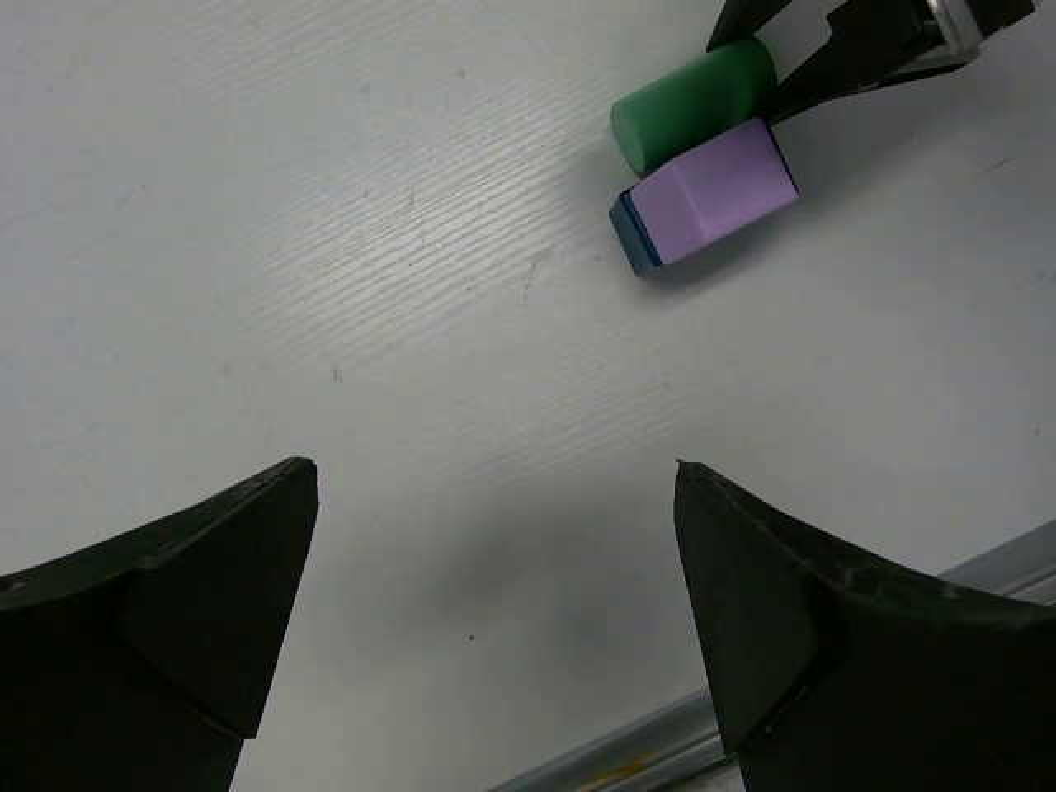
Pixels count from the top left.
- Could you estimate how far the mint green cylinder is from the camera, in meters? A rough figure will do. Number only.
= 0.24
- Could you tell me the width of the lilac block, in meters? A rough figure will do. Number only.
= 0.03
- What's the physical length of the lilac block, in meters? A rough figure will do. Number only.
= 0.05
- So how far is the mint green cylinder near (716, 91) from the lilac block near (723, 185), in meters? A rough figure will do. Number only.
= 0.06
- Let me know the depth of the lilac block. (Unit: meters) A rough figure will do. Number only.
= 0.21
